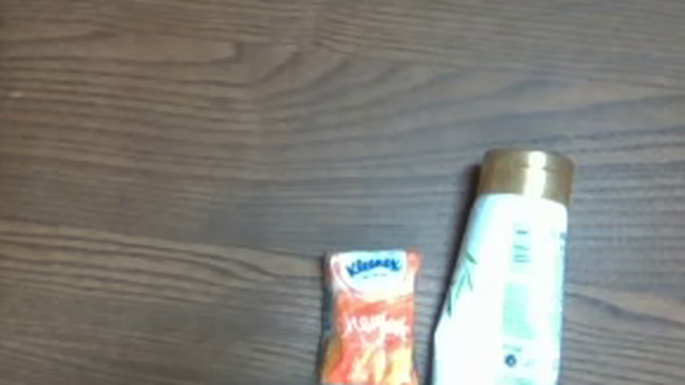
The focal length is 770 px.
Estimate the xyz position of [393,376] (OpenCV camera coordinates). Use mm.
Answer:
(26, 97, 399)

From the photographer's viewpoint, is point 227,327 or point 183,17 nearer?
point 227,327

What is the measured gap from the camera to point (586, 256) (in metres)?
0.444

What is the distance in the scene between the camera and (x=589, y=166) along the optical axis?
0.456 metres

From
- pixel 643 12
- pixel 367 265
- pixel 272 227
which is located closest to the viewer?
pixel 367 265

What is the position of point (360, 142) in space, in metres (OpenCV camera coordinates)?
(0.009, -0.028, 0.455)

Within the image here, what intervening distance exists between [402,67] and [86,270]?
0.221 meters

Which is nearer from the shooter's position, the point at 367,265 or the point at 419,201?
the point at 367,265

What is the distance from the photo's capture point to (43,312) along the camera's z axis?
0.429 m

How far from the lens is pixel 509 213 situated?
41.2cm

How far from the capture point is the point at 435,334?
418mm

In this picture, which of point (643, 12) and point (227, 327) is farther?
point (643, 12)

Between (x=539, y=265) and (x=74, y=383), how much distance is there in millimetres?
265

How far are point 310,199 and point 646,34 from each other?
22.1cm

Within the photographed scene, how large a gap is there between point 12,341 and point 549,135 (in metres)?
0.333

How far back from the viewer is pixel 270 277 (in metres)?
0.437

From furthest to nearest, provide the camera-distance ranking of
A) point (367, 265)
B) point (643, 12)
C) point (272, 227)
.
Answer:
point (643, 12) → point (272, 227) → point (367, 265)

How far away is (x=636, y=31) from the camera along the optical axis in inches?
18.68

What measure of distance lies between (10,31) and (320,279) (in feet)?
0.796

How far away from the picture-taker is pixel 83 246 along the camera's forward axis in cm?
43.8

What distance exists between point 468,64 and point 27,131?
0.266 m

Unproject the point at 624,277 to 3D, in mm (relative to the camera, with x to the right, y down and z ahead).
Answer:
(159, 49, 442)

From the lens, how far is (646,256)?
0.445 meters
